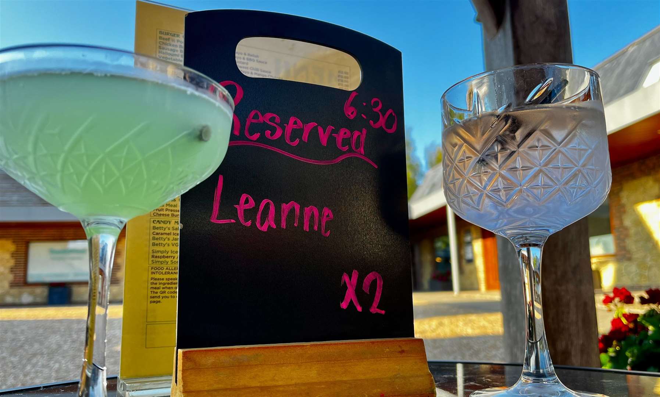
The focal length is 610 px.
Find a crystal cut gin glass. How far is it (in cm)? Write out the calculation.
Location: (526, 175)
Edges: (523, 67), (534, 393)
Size in the image = √((534 − 523)² + (393 − 67)²) = 326 px
True size ≈ 20.1 cm
Depth = focal length × true size / size in the image = 610 × 20.1 / 326 = 37.6 cm
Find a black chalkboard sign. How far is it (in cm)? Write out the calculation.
Location: (301, 184)
Edges: (293, 339), (303, 18)
Size in the image = √((303 − 293)² + (339 − 18)²) = 321 px
True size ≈ 20.0 cm
Depth = focal length × true size / size in the image = 610 × 20.0 / 321 = 38.0 cm
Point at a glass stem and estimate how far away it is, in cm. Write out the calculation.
Location: (533, 310)
Edges: (528, 236), (538, 381)
Size in the image = √((538 − 528)² + (381 − 236)²) = 145 px
True size ≈ 8.8 cm
Depth = focal length × true size / size in the image = 610 × 8.8 / 145 = 37.0 cm
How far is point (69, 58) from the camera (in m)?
0.27
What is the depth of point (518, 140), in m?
0.37
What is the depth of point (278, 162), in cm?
37.7
